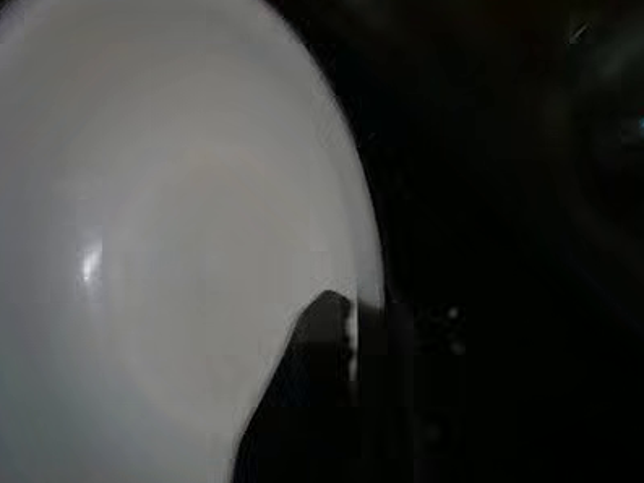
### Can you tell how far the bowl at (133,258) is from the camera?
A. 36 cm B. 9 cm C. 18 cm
C

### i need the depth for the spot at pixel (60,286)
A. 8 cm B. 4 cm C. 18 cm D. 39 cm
C

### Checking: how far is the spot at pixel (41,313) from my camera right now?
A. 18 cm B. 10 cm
A

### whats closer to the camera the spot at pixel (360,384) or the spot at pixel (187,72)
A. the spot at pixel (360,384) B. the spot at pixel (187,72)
A

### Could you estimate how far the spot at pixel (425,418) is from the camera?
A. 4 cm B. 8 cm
B

